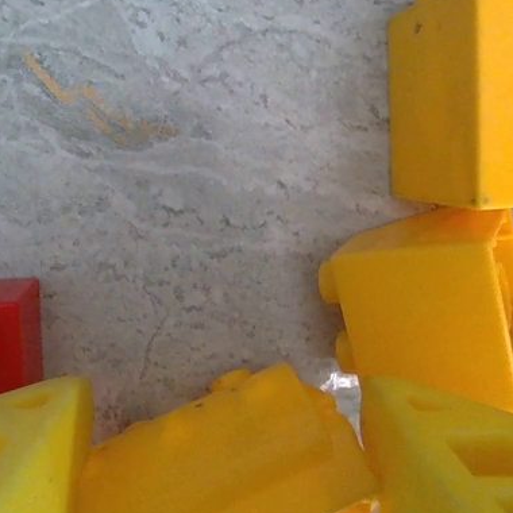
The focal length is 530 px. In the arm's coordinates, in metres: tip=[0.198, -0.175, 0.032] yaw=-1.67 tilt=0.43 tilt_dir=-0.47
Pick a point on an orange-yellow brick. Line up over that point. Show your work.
Orange-yellow brick: pixel (226, 477)
Spot straight below the gripper: (225, 406)
Error right in the image ≈ -0.001 m
Error up in the image ≈ -0.005 m
Image right, in the arm's axes = (cos(yaw), sin(yaw)) = (cos(-1.67), sin(-1.67)) = (-0.099, -0.995)
Image up, in the arm's axes = (-sin(yaw), cos(yaw)) = (0.995, -0.099)
Move = error right · image right + error up · image up = -0.001 · (-0.099, -0.995) + (-0.005) · (0.995, -0.099) = (-0.005, 0.001) m
Goal = tip + move = (0.198, -0.175) + (-0.005, 0.001) = (0.193, -0.174) m
Length of the move = √((-0.005)² + 0.001²) = 0.005 m
Lined up before moving (within 0.02 m)? 0.005 < 0.02, so yes
